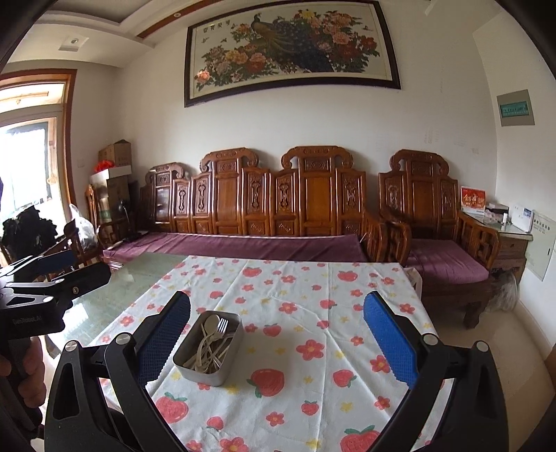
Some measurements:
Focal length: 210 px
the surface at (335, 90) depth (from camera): 1.3 m.
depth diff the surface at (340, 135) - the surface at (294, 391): 1.0 m.
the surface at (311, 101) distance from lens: 1.4 m.
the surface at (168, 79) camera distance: 1.5 m.
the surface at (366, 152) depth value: 1.4 m.
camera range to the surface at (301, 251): 1.3 m.
